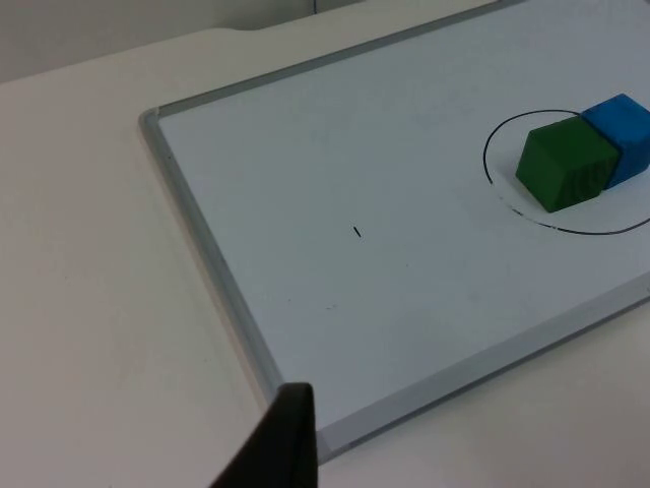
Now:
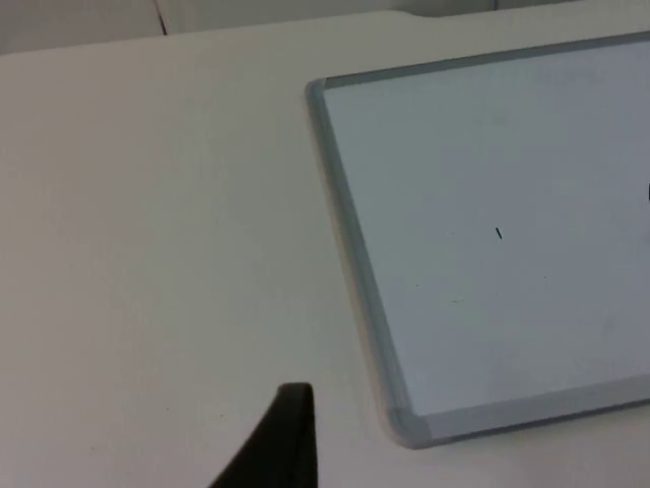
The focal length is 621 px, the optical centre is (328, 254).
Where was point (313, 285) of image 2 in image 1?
[184, 323]
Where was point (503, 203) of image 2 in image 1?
[356, 202]
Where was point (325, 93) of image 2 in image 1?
[160, 122]
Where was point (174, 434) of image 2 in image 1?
out of view
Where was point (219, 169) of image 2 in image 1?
[60, 222]
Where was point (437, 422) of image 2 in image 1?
[333, 432]
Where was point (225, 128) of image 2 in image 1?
[59, 177]
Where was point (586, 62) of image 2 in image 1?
[407, 53]
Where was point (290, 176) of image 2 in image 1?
[140, 214]
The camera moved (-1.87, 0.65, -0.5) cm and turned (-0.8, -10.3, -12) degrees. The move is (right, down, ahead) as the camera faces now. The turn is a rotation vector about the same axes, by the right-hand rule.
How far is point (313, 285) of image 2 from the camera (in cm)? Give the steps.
Match in image 1: (184, 323)
Lens distortion: small
Without the rotation = (184, 323) rotated by (0.8, 10.3, 12) degrees = (288, 293)
Parallax in x = 288 - 313 = -25 px
Pixels from centre = 288 - 328 = -40 px
Depth = (focal length × move right - pixels from centre × move ahead) / parallax = (621 × (-1.87) - (-40) × (-0.5)) / (-25) = (-1161.27 - 20) / (-25) = -1181.27 / (-25) = 47.3 cm
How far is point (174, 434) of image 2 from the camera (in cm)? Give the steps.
Match in image 1: out of view, so can't triangulate
Depth by eye ≈ 40.2 cm
